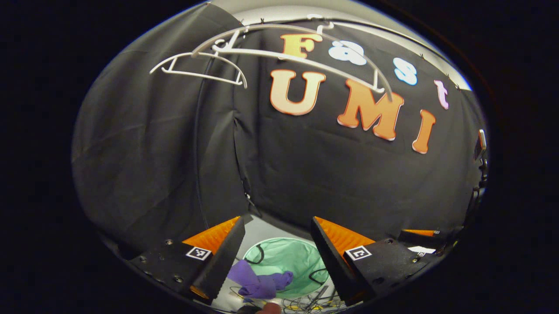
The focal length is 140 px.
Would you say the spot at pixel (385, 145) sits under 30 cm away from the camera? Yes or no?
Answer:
No
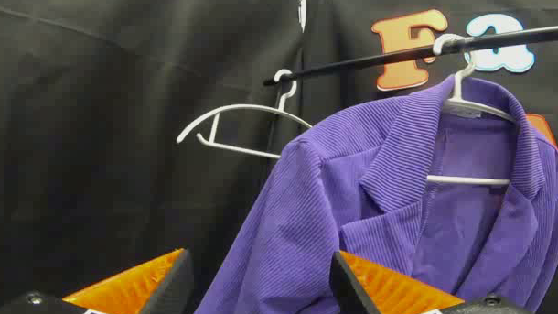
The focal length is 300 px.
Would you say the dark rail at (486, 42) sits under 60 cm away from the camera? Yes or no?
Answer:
Yes
